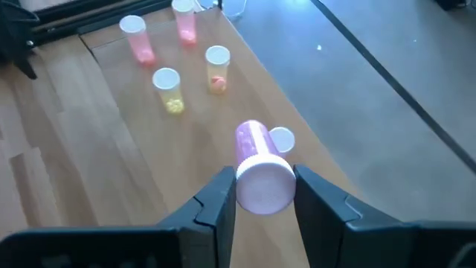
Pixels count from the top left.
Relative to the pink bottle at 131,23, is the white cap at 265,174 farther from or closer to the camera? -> closer
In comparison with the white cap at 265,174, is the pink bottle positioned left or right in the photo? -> left
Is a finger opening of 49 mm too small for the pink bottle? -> no
